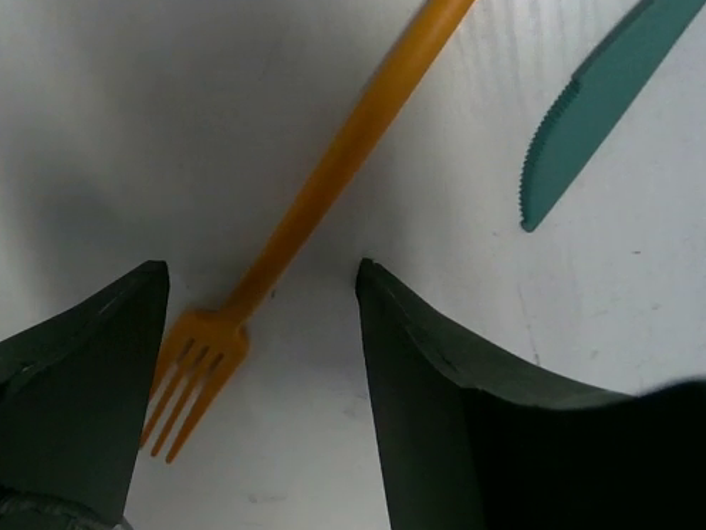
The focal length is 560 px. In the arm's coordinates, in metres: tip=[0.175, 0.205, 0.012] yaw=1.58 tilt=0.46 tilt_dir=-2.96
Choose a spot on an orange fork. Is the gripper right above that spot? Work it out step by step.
Orange fork: at (205, 347)
Going straight down, the gripper lands at: (263, 273)
Offset right in the image ≈ -0.017 m
Offset up in the image ≈ -0.027 m
Image right, in the arm's axes = (cos(yaw), sin(yaw)) = (cos(1.58), sin(1.58)) = (-0.009, 1.000)
Image up, in the arm's axes = (-sin(yaw), cos(yaw)) = (-1.000, -0.009)
Move = offset right × image right + offset up × image up = -0.017 × (-0.009, 1.000) + (-0.027) × (-1.000, -0.009) = (0.027, -0.017) m
Goal = tip + move = (0.175, 0.205) + (0.027, -0.017) = (0.202, 0.188) m
Distance to move = √(0.027² + (-0.017)²) = 0.032 m
Lined up (within 0.02 m)? 0.032 ≥ 0.02, so no
